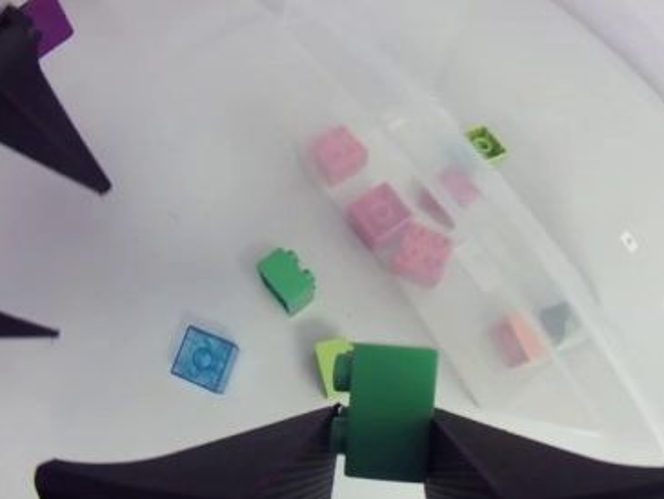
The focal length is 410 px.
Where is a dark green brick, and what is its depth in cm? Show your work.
Location: (390, 410)
Opposite edges: (378, 477), (387, 346)
Apparent size = sqrt((387 - 378)^2 + (477 - 346)^2) = 131 px
Actual size: about 3.1 cm
Distance from the camera = focal length * actual size / apparent size = 410 * 3.1 / 131 = 9.7 cm
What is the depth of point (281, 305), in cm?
26.3
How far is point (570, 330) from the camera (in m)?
0.099
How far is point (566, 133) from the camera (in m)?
0.346
